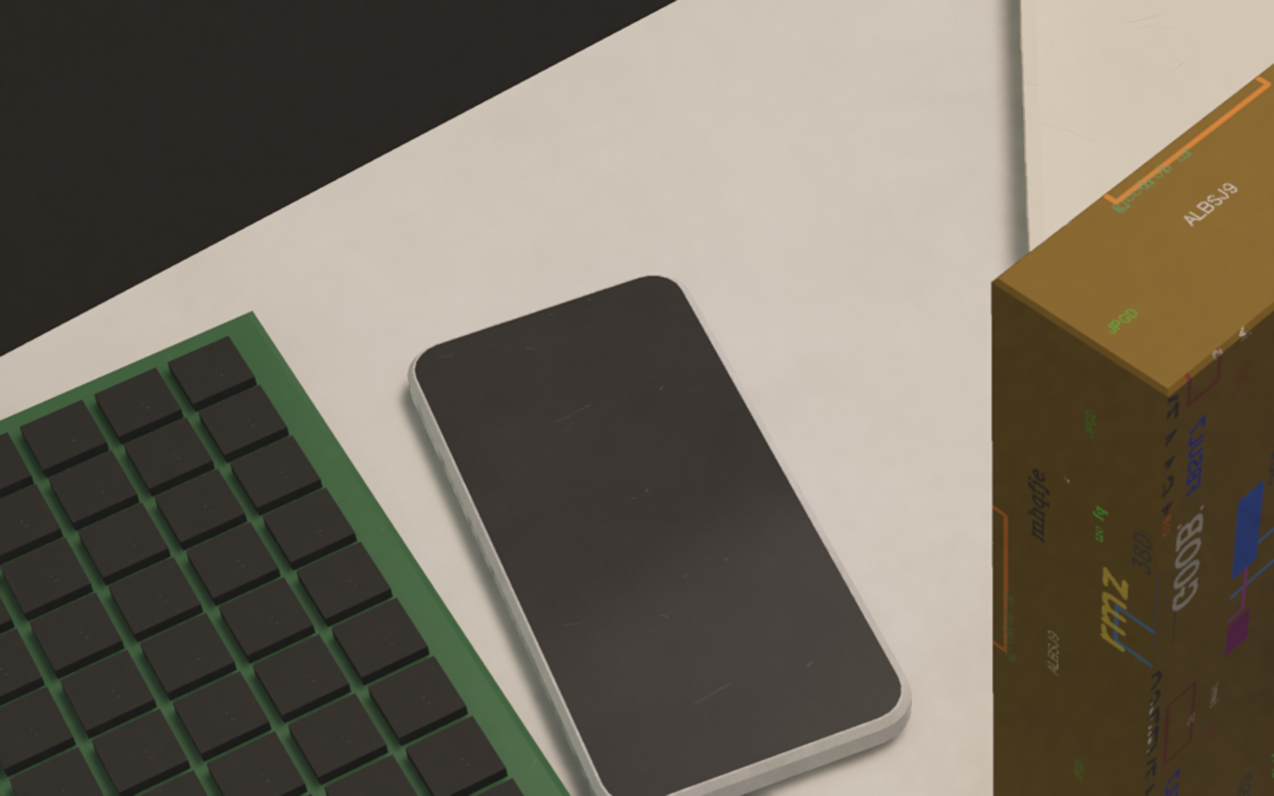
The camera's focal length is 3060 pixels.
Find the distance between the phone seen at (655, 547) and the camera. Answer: about 69 centimeters
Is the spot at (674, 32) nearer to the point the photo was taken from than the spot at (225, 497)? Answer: nope
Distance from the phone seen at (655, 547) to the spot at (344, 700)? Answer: about 8 centimeters
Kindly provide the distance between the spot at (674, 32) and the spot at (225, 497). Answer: about 20 centimeters
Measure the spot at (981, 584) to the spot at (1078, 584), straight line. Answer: about 15 centimeters
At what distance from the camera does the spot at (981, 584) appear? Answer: about 69 centimeters
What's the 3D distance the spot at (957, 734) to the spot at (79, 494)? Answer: about 21 centimeters
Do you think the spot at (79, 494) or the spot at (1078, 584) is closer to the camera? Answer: the spot at (1078, 584)
